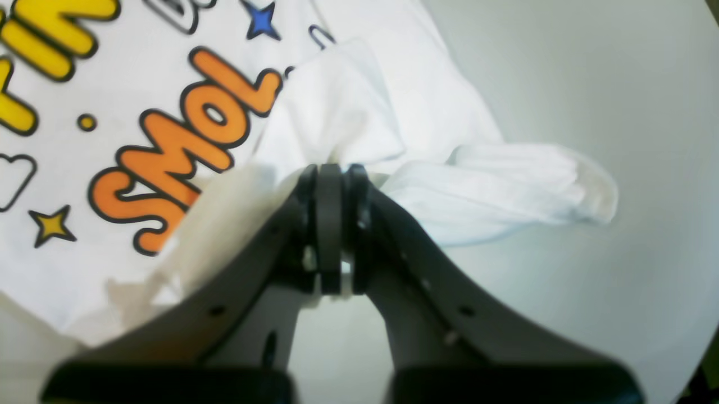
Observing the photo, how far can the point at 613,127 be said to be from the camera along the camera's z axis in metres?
0.276

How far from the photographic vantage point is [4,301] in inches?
7.12

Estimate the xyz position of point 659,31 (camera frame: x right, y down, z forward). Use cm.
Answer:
(27.4, -15.7, 27.6)

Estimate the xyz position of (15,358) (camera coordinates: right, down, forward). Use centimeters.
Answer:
(-21.4, 9.7, 18.5)

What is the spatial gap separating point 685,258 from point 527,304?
19.3 cm

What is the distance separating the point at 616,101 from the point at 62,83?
417mm

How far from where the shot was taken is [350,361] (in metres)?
0.243

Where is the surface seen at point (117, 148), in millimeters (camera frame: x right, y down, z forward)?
(-149, -33, 188)

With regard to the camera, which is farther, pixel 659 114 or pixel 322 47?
pixel 659 114

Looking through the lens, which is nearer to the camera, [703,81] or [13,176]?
[13,176]

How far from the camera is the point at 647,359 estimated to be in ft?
1.025

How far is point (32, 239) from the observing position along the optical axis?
0.182 meters

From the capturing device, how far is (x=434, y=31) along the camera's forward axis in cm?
22.6

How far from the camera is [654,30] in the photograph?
0.275 meters

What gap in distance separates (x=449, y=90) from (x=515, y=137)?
0.079 metres

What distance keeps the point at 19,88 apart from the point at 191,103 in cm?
9.2

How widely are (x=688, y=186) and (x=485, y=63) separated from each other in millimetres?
258

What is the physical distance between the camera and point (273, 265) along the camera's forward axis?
0.237ft

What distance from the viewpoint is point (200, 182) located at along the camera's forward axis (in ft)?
0.659

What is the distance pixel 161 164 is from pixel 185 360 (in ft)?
0.605

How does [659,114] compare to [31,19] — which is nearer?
[31,19]
